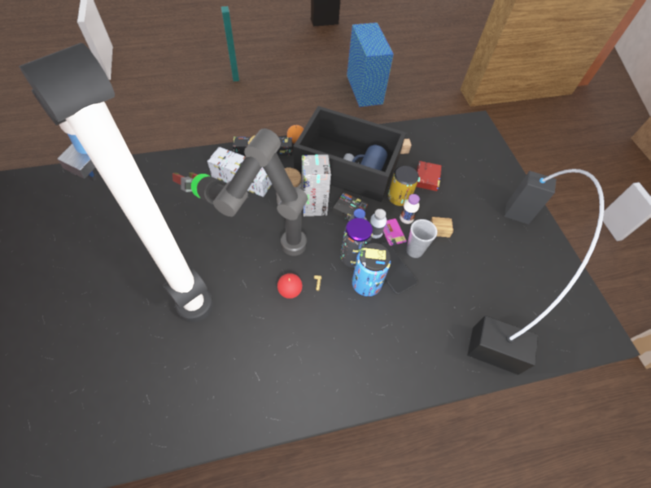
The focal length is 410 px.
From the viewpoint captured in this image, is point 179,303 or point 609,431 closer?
point 179,303

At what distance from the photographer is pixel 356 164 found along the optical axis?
120.2cm

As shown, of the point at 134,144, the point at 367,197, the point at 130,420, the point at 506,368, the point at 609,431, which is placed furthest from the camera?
the point at 134,144

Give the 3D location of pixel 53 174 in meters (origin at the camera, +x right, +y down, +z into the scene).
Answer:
(-0.852, -0.218, 1.277)

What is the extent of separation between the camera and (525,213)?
1.235m

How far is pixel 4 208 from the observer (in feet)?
3.941

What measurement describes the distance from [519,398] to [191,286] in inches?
65.49

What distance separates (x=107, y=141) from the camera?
22.41 inches

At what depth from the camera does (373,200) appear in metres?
1.287

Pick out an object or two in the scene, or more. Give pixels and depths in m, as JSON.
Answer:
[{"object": "box", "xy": [316, 184], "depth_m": 1.118}, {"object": "bottle", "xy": [410, 209], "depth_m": 1.188}, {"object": "can", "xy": [403, 185], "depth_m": 1.193}, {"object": "card", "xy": [393, 233], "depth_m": 1.224}]

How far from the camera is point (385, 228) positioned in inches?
48.45

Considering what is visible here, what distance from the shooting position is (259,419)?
934mm

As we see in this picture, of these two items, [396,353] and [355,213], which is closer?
[396,353]

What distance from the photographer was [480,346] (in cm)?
96.6

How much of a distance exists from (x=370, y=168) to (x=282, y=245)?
0.341m

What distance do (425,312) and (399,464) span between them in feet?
3.229

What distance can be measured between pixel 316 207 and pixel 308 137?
0.832ft

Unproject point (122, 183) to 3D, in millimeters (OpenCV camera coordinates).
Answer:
(-315, -94, 633)
